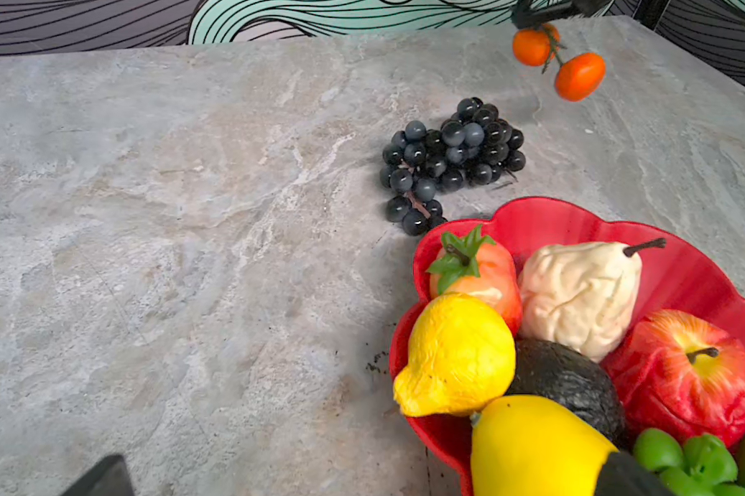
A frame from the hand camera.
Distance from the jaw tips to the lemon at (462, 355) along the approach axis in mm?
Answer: 105 mm.
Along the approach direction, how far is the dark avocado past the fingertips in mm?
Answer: 121 mm.
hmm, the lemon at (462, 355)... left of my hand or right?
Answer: Right.
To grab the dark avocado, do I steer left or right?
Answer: Right.
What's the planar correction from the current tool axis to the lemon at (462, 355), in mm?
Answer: Right by 45 mm and down by 76 mm.
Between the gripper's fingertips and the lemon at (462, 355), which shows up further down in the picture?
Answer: The gripper's fingertips.
